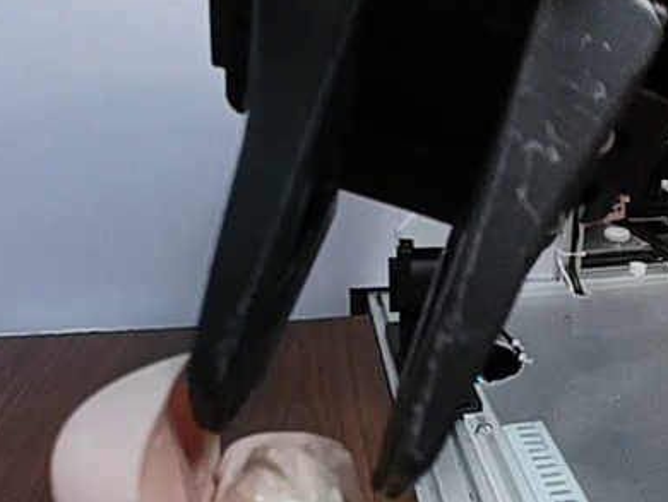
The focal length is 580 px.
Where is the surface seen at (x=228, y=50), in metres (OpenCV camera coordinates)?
(-0.024, -0.047, 0.128)

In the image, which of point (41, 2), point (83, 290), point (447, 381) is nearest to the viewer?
point (447, 381)

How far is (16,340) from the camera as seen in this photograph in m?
0.718

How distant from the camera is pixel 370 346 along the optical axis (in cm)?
65.7

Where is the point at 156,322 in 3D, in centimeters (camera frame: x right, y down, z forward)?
(-25.3, 10.3, 79.2)

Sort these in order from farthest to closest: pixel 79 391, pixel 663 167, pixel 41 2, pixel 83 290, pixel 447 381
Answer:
pixel 663 167, pixel 83 290, pixel 41 2, pixel 79 391, pixel 447 381

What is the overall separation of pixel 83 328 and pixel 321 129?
0.816m

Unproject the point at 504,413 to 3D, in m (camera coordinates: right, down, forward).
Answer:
(0.160, 0.149, 0.506)

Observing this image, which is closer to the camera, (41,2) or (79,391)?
(79,391)

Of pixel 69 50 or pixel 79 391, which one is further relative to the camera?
pixel 69 50

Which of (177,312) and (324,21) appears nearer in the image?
(324,21)

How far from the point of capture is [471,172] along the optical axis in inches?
4.75

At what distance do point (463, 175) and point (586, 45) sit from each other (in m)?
0.050

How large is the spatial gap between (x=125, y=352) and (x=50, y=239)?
21.8cm

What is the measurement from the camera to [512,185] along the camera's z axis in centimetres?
6.7

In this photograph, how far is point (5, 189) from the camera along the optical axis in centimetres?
72.2

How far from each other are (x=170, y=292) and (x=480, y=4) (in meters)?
0.741

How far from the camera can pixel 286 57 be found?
0.073 metres

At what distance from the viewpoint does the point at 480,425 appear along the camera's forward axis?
0.488m

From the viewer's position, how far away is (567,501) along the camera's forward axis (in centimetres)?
38.5

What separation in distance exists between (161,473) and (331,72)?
55 mm

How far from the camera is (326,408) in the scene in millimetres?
540
